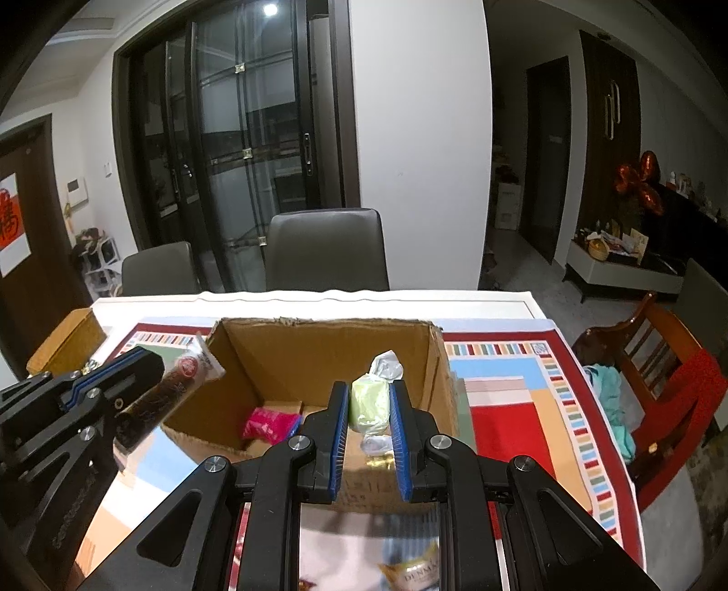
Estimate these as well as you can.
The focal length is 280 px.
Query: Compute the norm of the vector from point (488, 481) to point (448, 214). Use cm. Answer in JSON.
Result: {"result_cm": 128.1}
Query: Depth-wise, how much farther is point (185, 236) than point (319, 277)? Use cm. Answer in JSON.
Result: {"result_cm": 65.4}
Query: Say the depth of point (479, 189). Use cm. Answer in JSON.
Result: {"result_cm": 110.6}
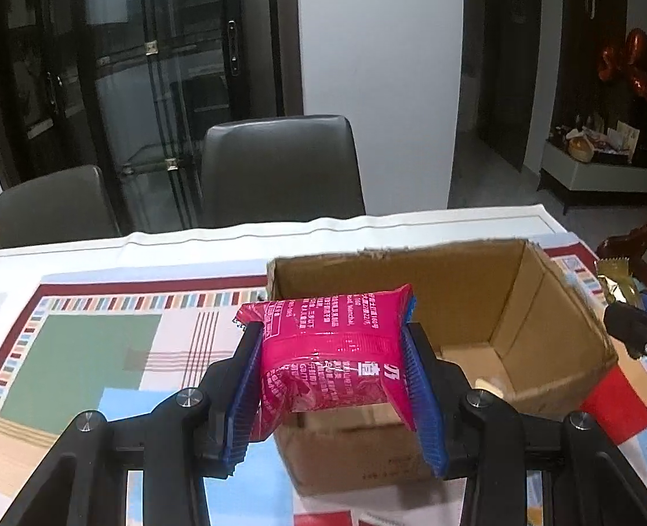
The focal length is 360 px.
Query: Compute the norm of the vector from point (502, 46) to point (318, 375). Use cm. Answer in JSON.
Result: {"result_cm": 335.4}
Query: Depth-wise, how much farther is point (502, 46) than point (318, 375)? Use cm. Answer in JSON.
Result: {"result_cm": 229.2}
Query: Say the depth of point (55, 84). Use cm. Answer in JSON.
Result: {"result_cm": 111.2}
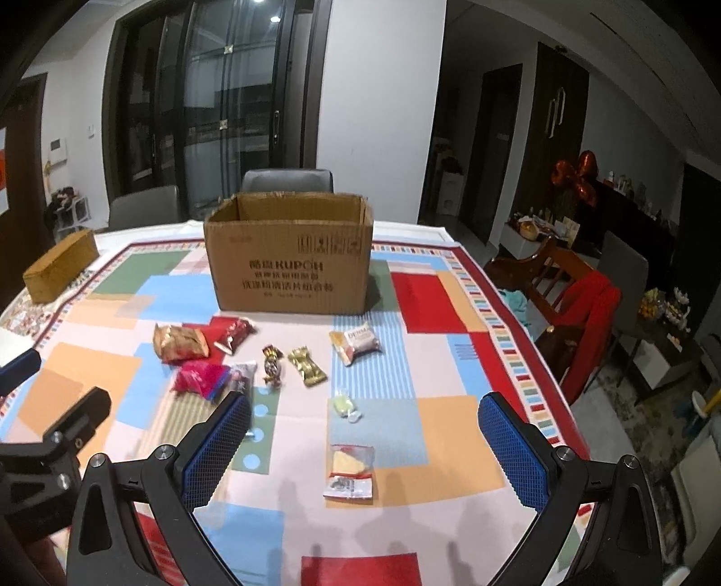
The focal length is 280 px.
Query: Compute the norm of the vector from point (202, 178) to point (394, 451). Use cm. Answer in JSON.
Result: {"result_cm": 182.8}
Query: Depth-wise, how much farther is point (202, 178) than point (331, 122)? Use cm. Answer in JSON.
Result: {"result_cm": 21.4}
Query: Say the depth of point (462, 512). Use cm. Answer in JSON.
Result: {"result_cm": 20.1}
